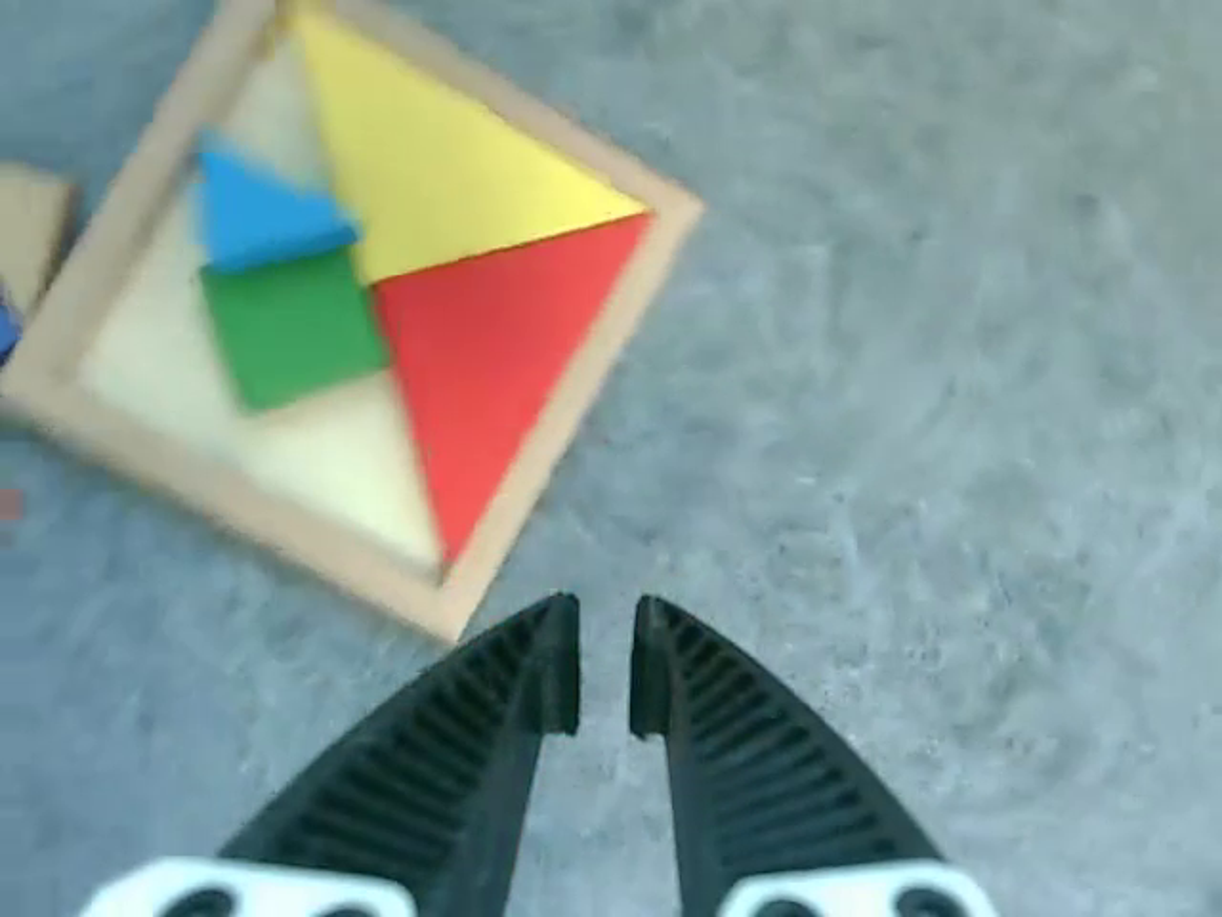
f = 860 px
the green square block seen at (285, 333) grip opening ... 3.5 centimeters.
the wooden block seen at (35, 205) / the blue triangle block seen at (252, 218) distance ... 5.2 centimeters.
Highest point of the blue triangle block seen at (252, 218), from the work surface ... 1.9 centimeters.
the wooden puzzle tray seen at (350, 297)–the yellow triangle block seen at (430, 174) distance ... 3.5 centimeters.
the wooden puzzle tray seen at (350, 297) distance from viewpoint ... 20.1 centimeters.
